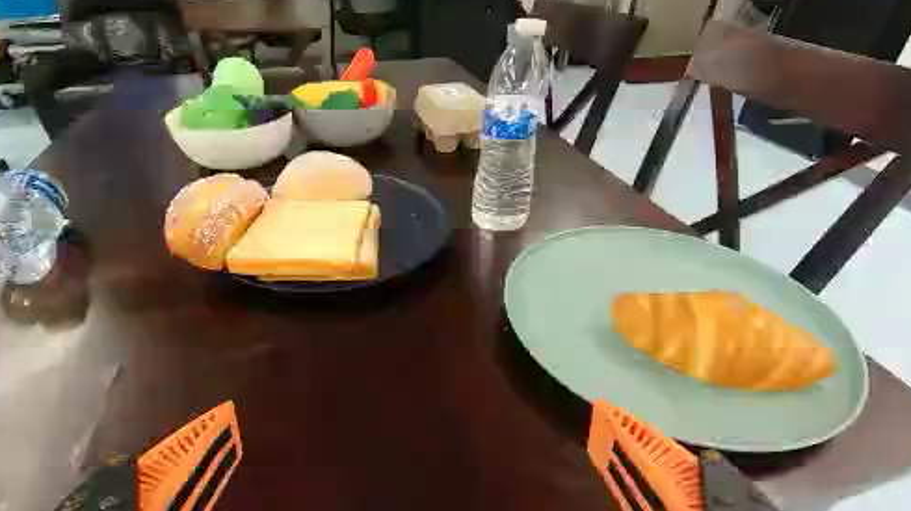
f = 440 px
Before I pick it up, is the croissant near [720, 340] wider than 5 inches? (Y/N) N
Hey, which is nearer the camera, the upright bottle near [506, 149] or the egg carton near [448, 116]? Looks like the upright bottle.
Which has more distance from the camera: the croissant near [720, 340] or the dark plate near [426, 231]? The dark plate sits farther back.
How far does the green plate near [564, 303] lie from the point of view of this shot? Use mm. Maybe 370 millimetres.
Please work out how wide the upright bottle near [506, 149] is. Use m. The upright bottle near [506, 149]: about 0.052 metres.
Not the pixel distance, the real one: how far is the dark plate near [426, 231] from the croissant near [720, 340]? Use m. I get 0.276 metres.
